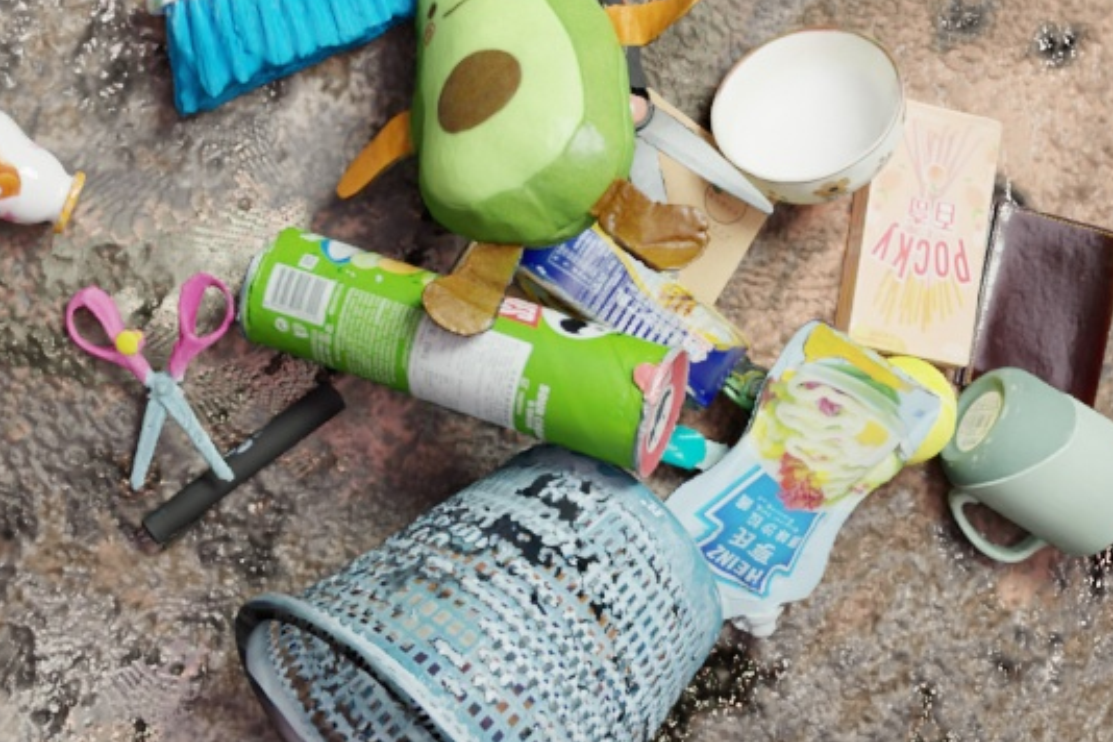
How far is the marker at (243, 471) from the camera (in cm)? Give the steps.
Edge pixels: (148, 537), (337, 389)
Actual span across the line of sight ≈ 13.4 cm
Span in pixels = √((337 - 148)² + (537 - 389)²) = 240 px
Focal length ≈ 1910 px
Distance = focal length · actual span / span in pixels = 1910 · 13.4 / 240 = 106.6 cm
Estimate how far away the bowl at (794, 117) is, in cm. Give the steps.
Edge pixels: (709, 113), (904, 113)
Actual span across the line of sight ≈ 11.6 cm
Span in pixels = 904 - 709 = 195 px
Distance = focal length · actual span / span in pixels = 1910 · 11.6 / 195 = 113.6 cm
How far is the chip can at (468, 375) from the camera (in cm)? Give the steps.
Edge pixels: (249, 270), (678, 421)
Actual span across the line of sight ≈ 24.3 cm
Span in pixels = √((678 - 249)² + (421 - 270)²) = 455 px
Distance = focal length · actual span / span in pixels = 1910 · 24.3 / 455 = 102.0 cm
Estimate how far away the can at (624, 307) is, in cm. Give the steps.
Edge pixels: (531, 249), (751, 403)
Actual span across the line of sight ≈ 15.4 cm
Span in pixels = √((751 - 531)² + (403 - 249)²) = 269 px
Distance = focal length · actual span / span in pixels = 1910 · 15.4 / 269 = 109.3 cm
